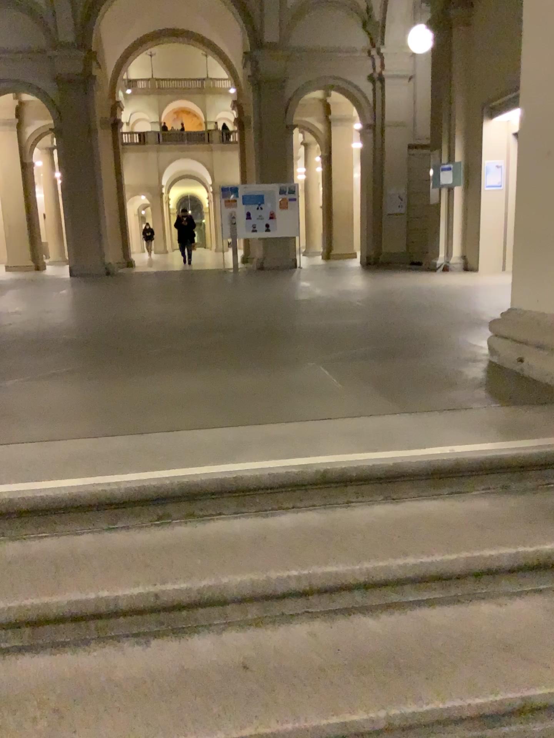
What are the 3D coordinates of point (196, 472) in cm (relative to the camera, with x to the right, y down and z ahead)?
(-23, 33, 179)

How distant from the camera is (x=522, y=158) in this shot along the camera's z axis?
284 centimetres

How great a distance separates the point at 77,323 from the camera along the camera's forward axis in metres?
4.82

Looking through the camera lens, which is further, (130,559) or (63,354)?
(63,354)

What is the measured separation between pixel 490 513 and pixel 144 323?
3.53 metres

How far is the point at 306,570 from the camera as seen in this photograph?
1511 millimetres

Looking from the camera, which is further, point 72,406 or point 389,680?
point 72,406

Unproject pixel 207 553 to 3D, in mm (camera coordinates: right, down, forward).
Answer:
(-177, 501, 1591)

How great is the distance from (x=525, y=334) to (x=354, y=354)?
96 cm

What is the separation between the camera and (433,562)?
1.57 metres

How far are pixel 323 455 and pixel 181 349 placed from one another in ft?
6.84

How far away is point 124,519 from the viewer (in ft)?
5.81

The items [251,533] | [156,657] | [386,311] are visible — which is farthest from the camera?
[386,311]

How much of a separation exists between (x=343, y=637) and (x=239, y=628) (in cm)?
25

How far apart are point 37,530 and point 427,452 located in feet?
3.80

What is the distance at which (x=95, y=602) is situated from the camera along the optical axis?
1476 mm

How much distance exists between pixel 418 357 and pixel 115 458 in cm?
192

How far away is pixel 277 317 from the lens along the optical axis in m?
4.90

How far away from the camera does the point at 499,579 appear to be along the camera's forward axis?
1643 mm

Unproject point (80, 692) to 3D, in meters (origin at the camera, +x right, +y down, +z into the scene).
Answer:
(-0.42, 0.71, 1.32)

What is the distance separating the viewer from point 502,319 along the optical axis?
3031mm

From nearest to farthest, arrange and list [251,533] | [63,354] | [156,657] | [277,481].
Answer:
[156,657] < [251,533] < [277,481] < [63,354]

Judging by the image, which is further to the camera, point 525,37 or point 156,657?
point 525,37
